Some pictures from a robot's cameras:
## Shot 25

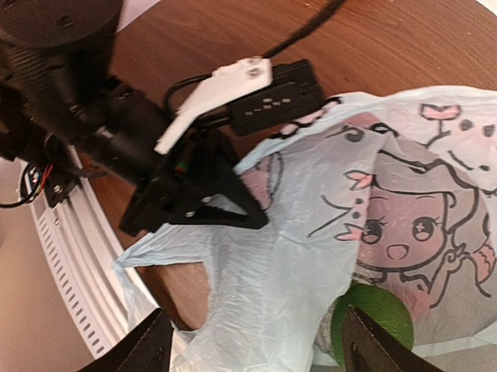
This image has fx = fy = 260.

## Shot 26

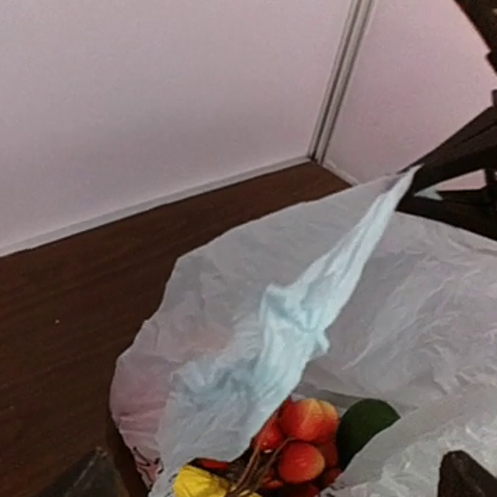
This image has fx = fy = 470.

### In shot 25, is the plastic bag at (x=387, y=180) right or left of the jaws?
Right

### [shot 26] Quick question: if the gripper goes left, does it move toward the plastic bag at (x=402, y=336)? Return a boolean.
False

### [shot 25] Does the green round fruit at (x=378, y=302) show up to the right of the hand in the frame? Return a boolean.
True

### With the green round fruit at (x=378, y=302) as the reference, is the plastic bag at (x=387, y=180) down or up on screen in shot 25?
Up

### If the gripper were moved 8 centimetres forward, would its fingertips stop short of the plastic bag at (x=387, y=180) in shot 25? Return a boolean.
True

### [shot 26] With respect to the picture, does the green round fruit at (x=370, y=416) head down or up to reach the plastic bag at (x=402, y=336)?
Up

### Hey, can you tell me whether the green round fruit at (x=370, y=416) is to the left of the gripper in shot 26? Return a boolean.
False

